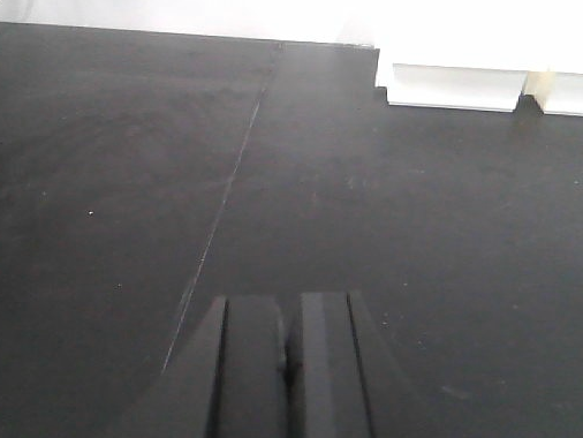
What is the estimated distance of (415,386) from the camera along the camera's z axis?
286 millimetres

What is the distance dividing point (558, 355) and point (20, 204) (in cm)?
37.1

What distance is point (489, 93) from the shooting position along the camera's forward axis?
57.9 cm

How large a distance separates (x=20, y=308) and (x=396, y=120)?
38.2cm

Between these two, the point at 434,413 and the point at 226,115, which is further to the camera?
the point at 226,115

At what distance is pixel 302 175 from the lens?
0.47 m

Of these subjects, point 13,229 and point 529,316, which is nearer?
point 529,316

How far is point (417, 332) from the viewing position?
1.085 feet

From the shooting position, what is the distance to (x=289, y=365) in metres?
0.09

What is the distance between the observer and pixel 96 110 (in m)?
0.56

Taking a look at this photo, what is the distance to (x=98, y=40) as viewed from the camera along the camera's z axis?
2.425 ft

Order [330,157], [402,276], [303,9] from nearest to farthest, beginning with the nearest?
1. [402,276]
2. [330,157]
3. [303,9]

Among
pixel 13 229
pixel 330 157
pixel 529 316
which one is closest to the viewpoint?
pixel 529 316

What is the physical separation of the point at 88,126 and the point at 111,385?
31.0cm

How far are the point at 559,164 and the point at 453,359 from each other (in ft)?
0.88

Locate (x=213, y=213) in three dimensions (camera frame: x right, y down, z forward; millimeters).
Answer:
(-57, -4, 420)

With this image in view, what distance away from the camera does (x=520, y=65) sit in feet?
1.78

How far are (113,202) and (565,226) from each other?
1.099ft

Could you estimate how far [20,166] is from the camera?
465mm

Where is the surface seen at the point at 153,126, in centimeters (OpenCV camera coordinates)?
(-13.0, -8.8, 53.5)

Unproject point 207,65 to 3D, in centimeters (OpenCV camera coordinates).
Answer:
(-10.0, -18.5, 67.7)

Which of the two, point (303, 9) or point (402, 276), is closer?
point (402, 276)

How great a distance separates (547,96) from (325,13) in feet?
1.04
